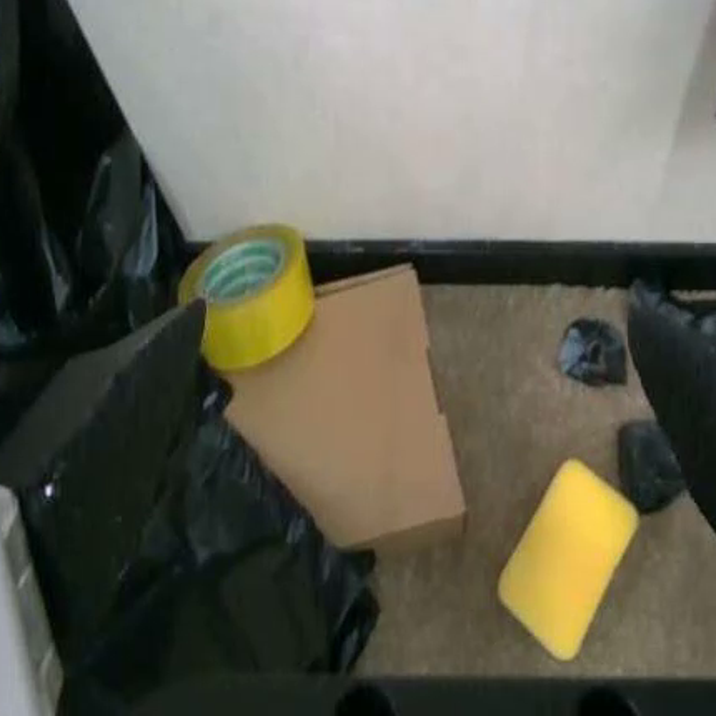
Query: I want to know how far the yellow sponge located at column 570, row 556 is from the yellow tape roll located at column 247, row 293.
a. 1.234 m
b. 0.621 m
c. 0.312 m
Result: c
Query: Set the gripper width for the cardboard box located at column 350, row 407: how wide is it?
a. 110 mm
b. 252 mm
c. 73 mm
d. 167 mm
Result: d
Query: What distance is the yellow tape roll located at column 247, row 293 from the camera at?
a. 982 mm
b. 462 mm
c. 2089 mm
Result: b
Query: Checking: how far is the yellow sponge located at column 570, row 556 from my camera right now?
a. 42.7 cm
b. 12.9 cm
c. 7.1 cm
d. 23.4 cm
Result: a
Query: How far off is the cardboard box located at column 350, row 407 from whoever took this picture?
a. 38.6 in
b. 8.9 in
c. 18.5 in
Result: c
